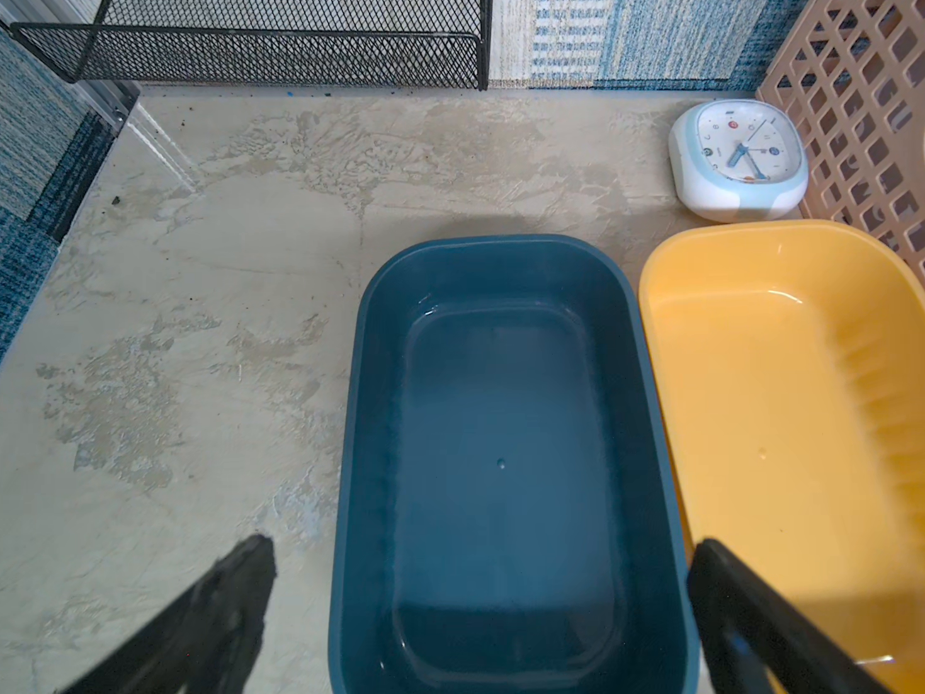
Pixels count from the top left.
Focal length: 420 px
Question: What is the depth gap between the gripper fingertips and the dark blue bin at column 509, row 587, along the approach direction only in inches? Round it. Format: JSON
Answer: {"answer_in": 4}

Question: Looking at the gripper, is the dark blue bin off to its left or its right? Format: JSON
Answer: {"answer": "right"}

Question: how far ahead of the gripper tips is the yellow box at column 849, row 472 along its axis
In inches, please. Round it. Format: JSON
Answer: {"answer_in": 5}

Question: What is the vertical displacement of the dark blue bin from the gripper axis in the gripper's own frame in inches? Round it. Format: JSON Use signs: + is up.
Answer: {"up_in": -6}

